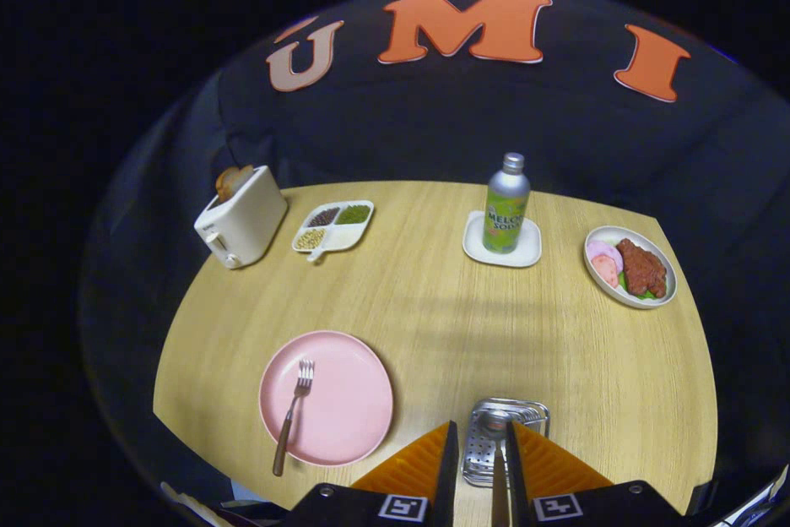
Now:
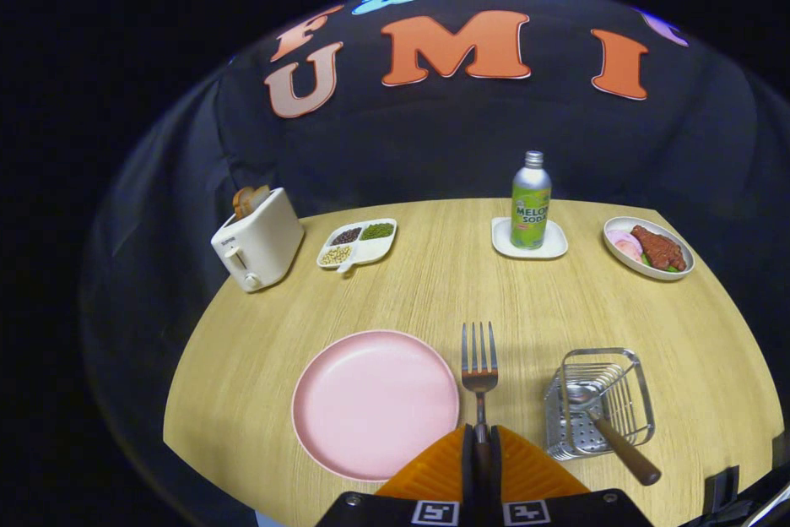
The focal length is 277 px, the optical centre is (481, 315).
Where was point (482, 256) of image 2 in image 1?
[449, 255]
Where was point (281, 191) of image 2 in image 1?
[264, 169]
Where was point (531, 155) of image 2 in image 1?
[510, 160]
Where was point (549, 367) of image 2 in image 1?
[486, 388]
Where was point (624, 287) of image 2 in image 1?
[588, 309]
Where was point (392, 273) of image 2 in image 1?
[358, 264]
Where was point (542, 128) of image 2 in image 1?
[545, 118]
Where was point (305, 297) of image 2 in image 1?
[278, 283]
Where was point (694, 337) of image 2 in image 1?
[645, 373]
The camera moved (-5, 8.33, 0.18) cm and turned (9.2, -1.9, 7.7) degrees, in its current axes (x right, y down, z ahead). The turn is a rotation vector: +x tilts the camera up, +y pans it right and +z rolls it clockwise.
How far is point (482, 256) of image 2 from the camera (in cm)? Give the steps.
Same point in image 1: (449, 255)
Lens distortion: too large to triangulate
Depth ≈ 47.5 cm
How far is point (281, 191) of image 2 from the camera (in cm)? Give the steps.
Same point in image 1: (264, 169)
Lens distortion: too large to triangulate
Depth ≈ 42.0 cm
